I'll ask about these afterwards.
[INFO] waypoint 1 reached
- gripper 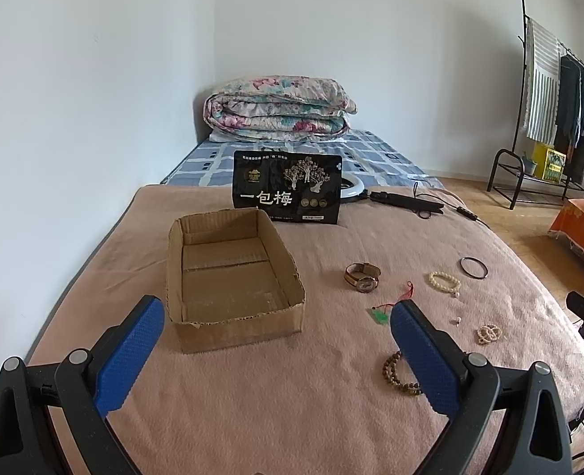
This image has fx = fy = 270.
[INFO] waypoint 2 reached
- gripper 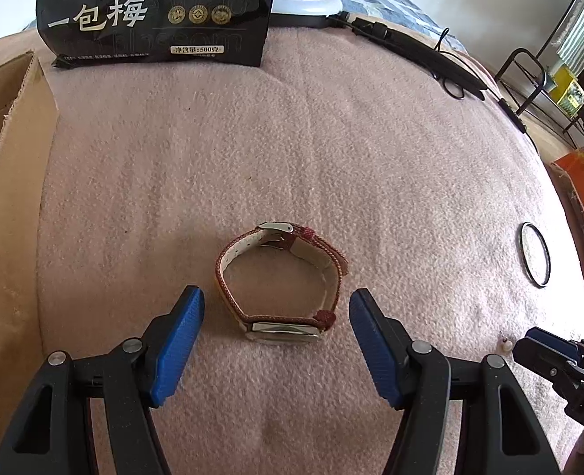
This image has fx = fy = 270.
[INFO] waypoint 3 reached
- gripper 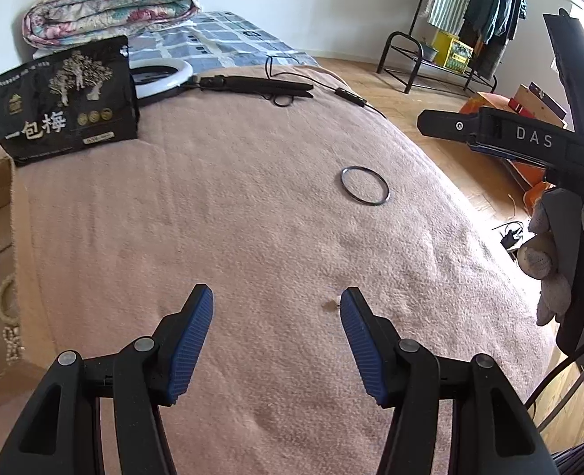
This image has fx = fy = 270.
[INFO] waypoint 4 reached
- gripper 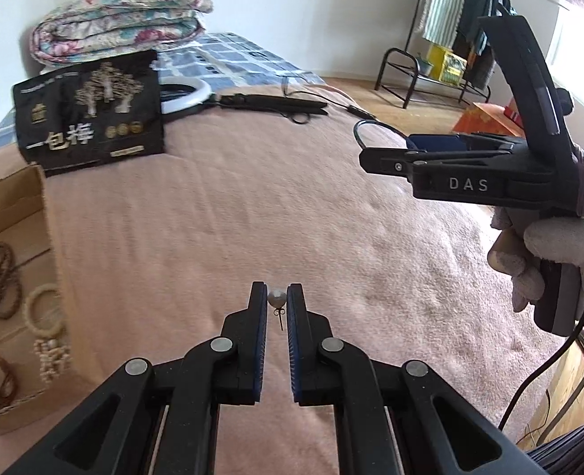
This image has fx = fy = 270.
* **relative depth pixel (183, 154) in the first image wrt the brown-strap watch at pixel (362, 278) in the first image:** 62 cm
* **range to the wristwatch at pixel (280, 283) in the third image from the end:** 14 cm
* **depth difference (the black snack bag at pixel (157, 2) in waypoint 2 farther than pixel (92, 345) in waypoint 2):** 4 cm
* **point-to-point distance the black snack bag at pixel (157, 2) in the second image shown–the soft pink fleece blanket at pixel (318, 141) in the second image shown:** 18 cm
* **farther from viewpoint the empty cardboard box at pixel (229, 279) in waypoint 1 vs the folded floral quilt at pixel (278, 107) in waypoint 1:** The folded floral quilt
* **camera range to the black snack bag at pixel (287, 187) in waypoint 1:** 58 cm
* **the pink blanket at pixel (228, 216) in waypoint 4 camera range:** 29 cm
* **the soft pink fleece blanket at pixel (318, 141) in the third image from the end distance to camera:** 18 cm
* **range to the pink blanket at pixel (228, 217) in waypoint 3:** 28 cm
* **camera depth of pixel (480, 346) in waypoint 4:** 24 cm
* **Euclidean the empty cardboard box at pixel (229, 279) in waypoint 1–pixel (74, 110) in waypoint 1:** 44 cm
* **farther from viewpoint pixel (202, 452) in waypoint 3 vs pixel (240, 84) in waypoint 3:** Pixel (240, 84) in waypoint 3
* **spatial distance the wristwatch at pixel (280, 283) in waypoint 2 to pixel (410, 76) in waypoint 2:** 29 cm
